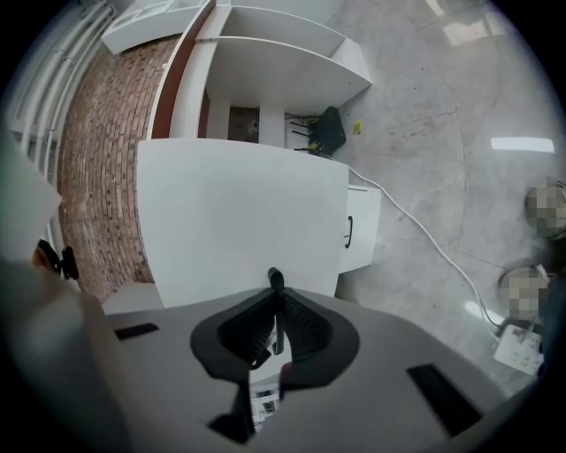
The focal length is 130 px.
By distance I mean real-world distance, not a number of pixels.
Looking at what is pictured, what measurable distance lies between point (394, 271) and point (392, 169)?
39.5 cm

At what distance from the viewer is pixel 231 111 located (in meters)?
0.695

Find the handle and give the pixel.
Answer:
(276,285)

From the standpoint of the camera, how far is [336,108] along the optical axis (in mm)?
623

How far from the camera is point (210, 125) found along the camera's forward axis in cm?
58.8

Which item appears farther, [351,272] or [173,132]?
[351,272]

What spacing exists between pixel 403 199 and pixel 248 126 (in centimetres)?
93.1

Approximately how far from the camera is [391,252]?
1.415 ft

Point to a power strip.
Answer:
[517,344]

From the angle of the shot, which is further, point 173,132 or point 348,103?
point 348,103

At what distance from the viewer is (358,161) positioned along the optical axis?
0.565 metres

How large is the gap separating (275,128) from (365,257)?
82.1 centimetres

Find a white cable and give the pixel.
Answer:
(429,237)

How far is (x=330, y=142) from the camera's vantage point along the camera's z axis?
2.322 ft

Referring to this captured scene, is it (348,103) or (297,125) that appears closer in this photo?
(348,103)

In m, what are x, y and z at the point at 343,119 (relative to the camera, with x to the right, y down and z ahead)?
(0.353, -0.573, 0.603)

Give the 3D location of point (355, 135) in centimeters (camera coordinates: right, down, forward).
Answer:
(37.5, -43.4, 55.6)

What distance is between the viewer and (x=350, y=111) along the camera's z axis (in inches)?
21.37

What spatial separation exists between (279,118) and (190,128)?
2.037 ft

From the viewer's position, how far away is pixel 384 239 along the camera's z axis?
1.521 ft
